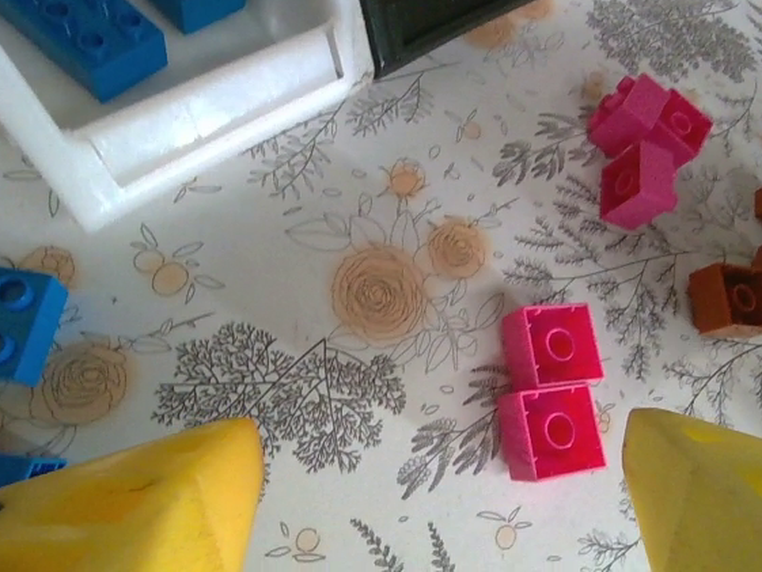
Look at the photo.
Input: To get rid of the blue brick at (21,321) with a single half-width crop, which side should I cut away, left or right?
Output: left
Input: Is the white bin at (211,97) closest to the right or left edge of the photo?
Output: left
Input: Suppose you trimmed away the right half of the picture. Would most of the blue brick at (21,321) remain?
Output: yes
